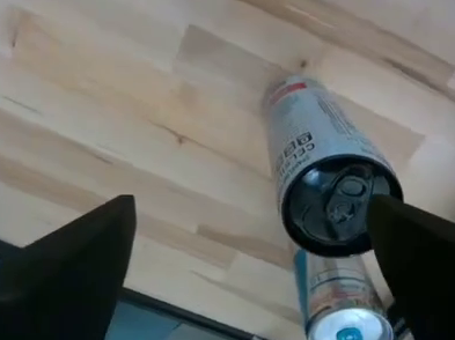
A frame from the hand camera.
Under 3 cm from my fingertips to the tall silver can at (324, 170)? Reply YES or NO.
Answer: NO
